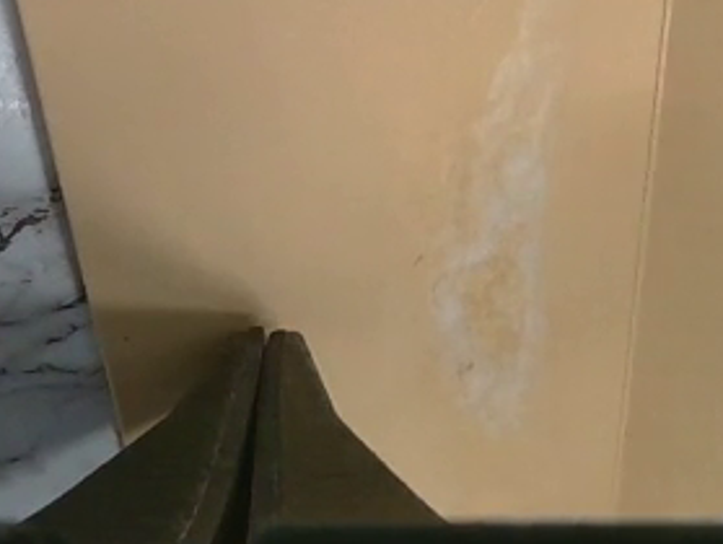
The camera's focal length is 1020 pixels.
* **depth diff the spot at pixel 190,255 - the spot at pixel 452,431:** -51mm
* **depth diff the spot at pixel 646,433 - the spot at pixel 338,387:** 56mm
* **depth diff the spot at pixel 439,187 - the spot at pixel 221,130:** 28mm
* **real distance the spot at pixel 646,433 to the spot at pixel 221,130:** 132mm
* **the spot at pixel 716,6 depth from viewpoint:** 171mm
